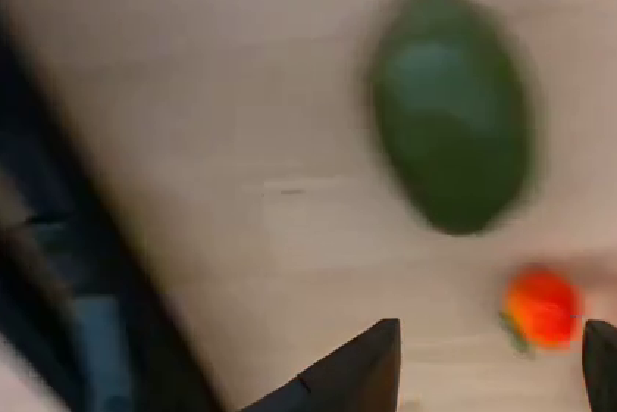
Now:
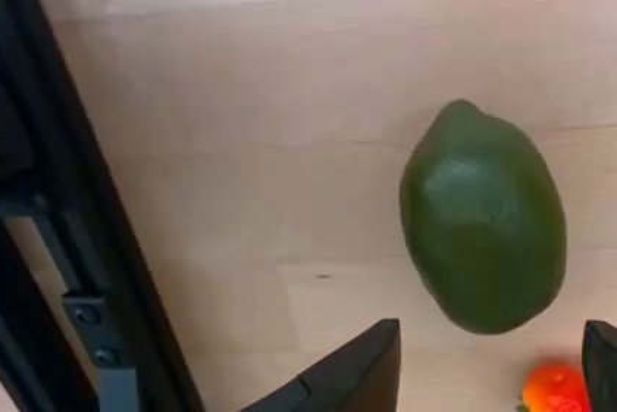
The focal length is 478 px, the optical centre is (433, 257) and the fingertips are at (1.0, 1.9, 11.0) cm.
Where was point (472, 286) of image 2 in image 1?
[449, 181]
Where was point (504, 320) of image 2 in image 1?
[480, 216]
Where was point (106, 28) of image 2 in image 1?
out of view
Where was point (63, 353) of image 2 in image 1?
[41, 288]
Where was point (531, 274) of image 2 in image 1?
[506, 164]
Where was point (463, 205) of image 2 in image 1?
[433, 97]
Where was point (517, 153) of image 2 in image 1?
[487, 43]
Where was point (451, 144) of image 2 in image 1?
[418, 35]
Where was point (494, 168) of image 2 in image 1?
[464, 60]
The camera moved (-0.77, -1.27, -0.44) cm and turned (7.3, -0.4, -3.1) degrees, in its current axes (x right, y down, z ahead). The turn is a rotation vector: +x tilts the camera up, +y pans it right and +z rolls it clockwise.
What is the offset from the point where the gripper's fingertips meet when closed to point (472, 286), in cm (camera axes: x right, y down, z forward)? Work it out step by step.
In image 1: (449, 181)
Lens distortion: small
Corrected for the turn = (449, 181) rotated by (-7.3, 0.4, 3.1) degrees = (455, 244)
Disparity in y = 244 - 286 = -42 px
Pixels from centre = 244 - 257 = -13 px
Depth = (focal length * move down - pixels from centre * move ahead) / disparity = (478 * (-1.27) - (-13) * (-0.44)) / (-42) = (-607.06 - 5.72) / (-42) = -612.78 / (-42) = 14.6 cm
Right of the camera = (x - centre x) * depth / focal length = (472 - 433) * 14.6 / 478 = 1.2 cm
Down from the camera = (y - centre y) * depth / focal length = (286 - 257) * 14.6 / 478 = 0.9 cm
Offset = (right, down, depth) - fingertips = (1.2, 0.9, 14.6) - (1.0, 1.9, 11.0) = (0.2, -1.0, 3.6) cm
Between the fingers? no
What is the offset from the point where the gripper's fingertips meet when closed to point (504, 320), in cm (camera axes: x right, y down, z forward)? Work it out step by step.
In image 1: (480, 216)
Lens distortion: small
Corrected for the turn = (480, 216) rotated by (-7.3, 0.4, 3.1) degrees = (484, 280)
Disparity in y = 280 - 320 = -40 px
Pixels from centre = 280 - 257 = 23 px
Depth = (focal length * move down - pixels from centre * move ahead) / disparity = (478 * (-1.27) - 23 * (-0.44)) / (-40) = (-607.06 - (-10.12)) / (-40) = -596.94 / (-40) = 14.9 cm
Right of the camera = (x - centre x) * depth / focal length = (504 - 433) * 14.9 / 478 = 2.2 cm
Down from the camera = (y - centre y) * depth / focal length = (320 - 257) * 14.9 / 478 = 2.0 cm
Offset = (right, down, depth) - fingertips = (2.2, 2.0, 14.9) - (1.0, 1.9, 11.0) = (1.2, 0.1, 3.9) cm
Between the fingers? no
